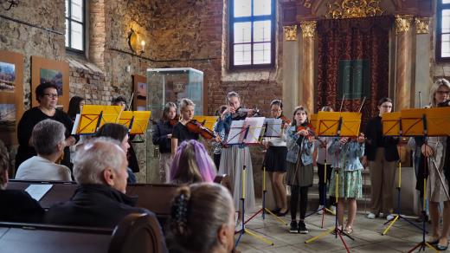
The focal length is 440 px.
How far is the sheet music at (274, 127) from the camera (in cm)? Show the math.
Edge pixels: (273, 117), (273, 137)
True size ≈ 23.5 cm
Size in the image = 137 - 117 = 20 px
Distance from the camera = focal length × true size / size in the image = 440 × 23.5 / 20 = 517.0 cm
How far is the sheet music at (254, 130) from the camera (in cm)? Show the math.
Edge pixels: (254, 116), (254, 143)
True size ≈ 29.5 cm
Size in the image = 143 - 116 = 27 px
Distance from the camera = focal length × true size / size in the image = 440 × 29.5 / 27 = 480.7 cm
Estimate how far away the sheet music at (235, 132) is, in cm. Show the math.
Edge pixels: (235, 120), (235, 144)
True size ≈ 26.8 cm
Size in the image = 144 - 120 = 24 px
Distance from the camera = focal length × true size / size in the image = 440 × 26.8 / 24 = 491.3 cm
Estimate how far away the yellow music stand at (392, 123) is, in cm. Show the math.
Edge pixels: (391, 112), (391, 136)
True size ≈ 26.2 cm
Size in the image = 136 - 112 = 24 px
Distance from the camera = focal length × true size / size in the image = 440 × 26.2 / 24 = 480.3 cm
